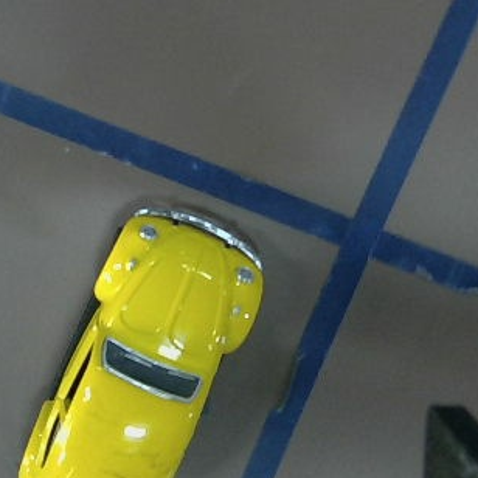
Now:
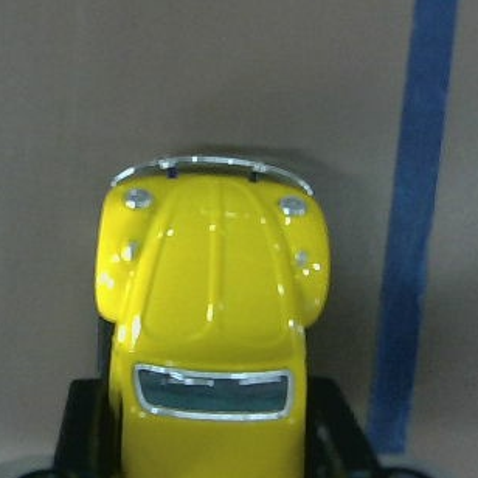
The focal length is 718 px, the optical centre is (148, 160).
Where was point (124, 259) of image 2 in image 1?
moved
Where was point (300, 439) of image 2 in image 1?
on the gripper
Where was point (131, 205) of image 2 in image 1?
moved
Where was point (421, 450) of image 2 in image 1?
out of view
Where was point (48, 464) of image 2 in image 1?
on the gripper
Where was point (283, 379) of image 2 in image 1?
moved
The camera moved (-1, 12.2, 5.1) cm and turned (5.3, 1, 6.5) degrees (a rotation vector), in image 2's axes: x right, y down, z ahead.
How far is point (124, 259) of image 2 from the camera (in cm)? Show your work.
Same point in image 1: it moved, so can't triangulate
Depth by eye ≈ 14.5 cm
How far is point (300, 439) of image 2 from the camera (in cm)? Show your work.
Same point in image 1: it moves with the camera, so can't triangulate
Depth by eye ≈ 13.3 cm
